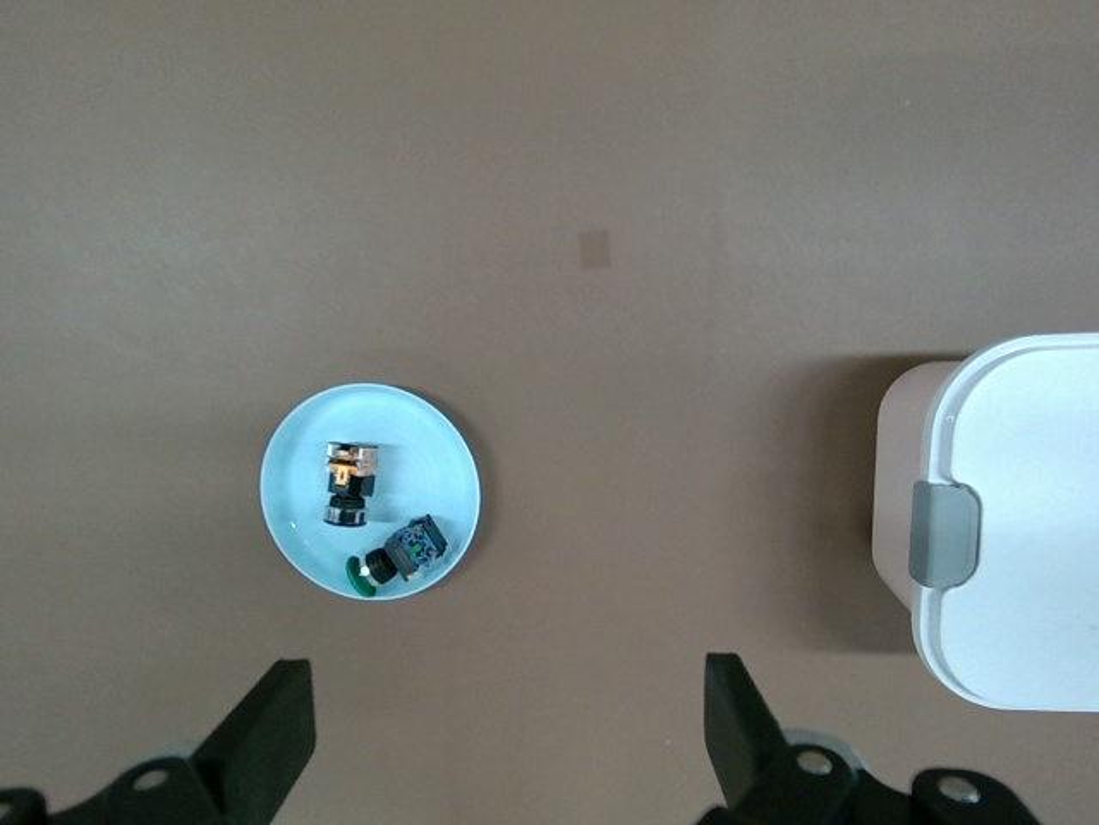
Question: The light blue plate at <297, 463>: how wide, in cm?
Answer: about 18.8 centimetres

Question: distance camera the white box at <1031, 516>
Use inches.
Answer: about 15.6 inches

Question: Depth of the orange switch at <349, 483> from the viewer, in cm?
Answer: about 52.9 centimetres

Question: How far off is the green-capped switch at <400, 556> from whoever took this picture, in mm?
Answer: about 545 millimetres

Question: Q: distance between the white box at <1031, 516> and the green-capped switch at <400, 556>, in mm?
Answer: about 442 millimetres

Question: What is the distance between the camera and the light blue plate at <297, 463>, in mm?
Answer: about 568 millimetres

